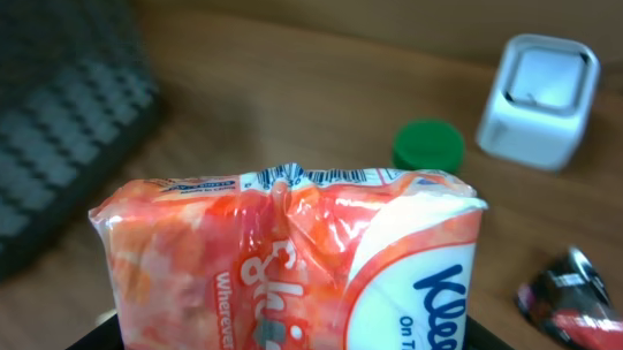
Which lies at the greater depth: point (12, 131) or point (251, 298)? point (12, 131)
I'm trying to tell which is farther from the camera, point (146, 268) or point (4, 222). point (4, 222)
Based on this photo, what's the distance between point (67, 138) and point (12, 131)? approximately 6.3cm
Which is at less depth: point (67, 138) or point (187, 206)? point (187, 206)
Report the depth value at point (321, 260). approximately 6.4cm
